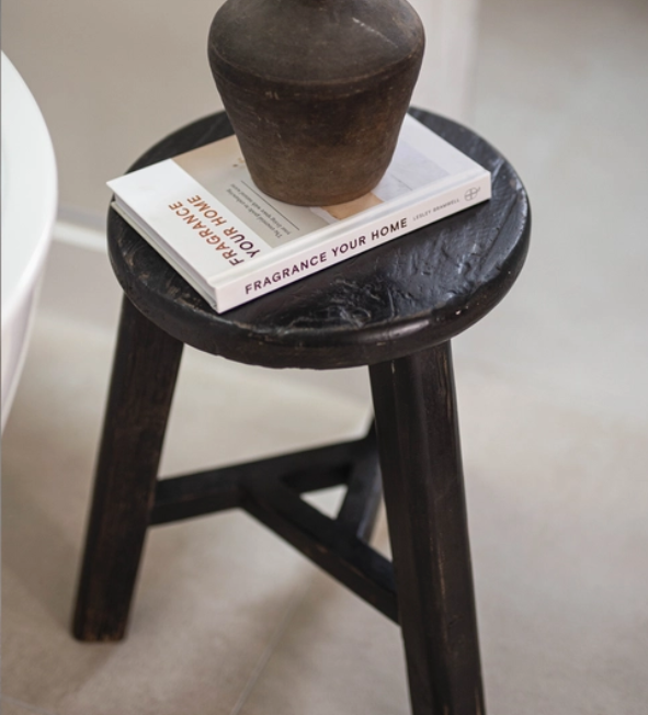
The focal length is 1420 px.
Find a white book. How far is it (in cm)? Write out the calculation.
Pixel: (275, 230)
Edge pixels: (137, 230), (489, 188)
Span in pixels = sqrt((489 - 137)**2 + (230 - 188)**2) = 354 px
True span ~ 22.2 cm
Depth = focal length * true span / span in pixels = 1420 * 22.2 / 354 = 89.1 cm
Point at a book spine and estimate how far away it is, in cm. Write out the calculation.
Pixel: (349, 243)
Edge pixels: (217, 301), (489, 184)
Span in pixels = sqrt((489 - 217)**2 + (301 - 184)**2) = 296 px
True span ~ 18.3 cm
Depth = focal length * true span / span in pixels = 1420 * 18.3 / 296 = 87.8 cm
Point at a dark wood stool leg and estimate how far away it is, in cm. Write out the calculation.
Pixel: (429, 530)
Edge pixels: (412, 355), (448, 714)
Span in pixels = sqrt((448 - 412)**2 + (714 - 355)**2) = 361 px
True span ~ 24.2 cm
Depth = focal length * true span / span in pixels = 1420 * 24.2 / 361 = 95.2 cm
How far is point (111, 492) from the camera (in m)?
1.08
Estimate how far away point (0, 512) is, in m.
1.29
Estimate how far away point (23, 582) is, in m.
1.23
